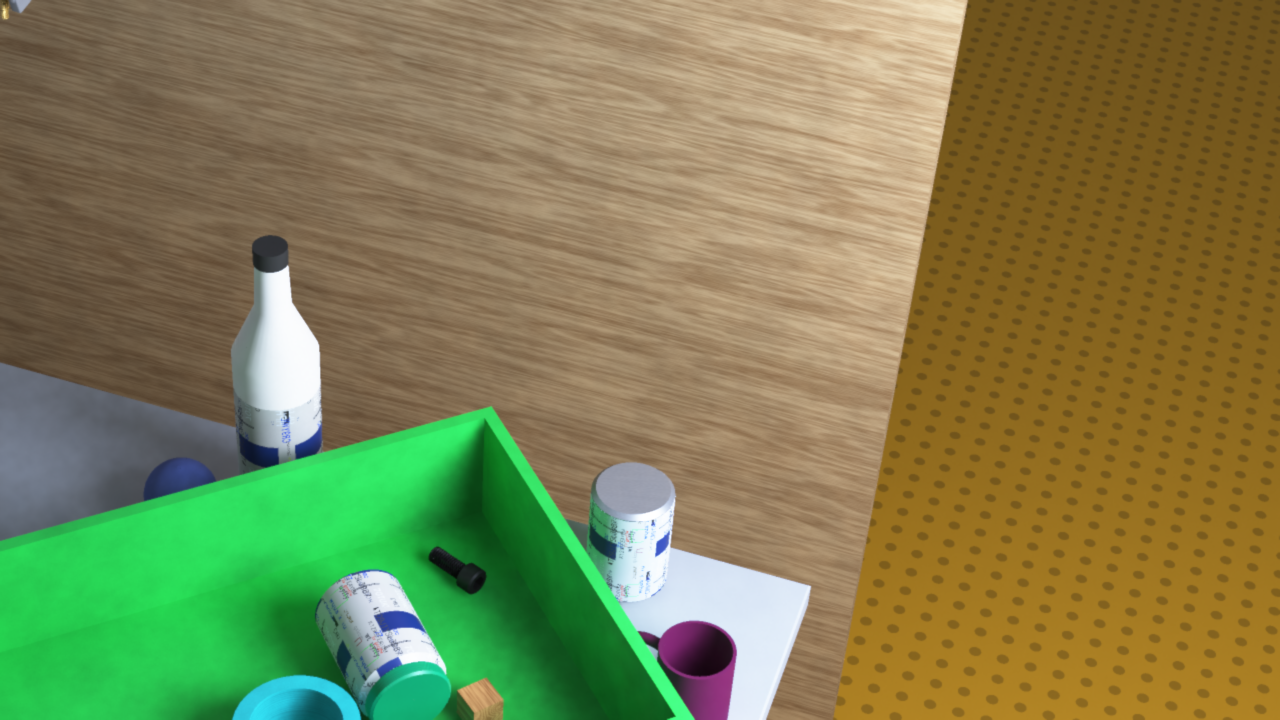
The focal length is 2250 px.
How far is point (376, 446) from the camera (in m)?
1.973
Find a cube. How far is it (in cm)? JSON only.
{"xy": [479, 702], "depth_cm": 187.5}
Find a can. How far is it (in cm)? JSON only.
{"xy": [631, 529], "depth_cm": 195.0}
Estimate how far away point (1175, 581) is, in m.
3.064
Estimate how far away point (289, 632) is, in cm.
195.8
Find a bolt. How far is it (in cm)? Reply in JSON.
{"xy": [459, 570], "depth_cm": 200.3}
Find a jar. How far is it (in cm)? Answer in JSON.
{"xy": [382, 648], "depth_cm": 184.9}
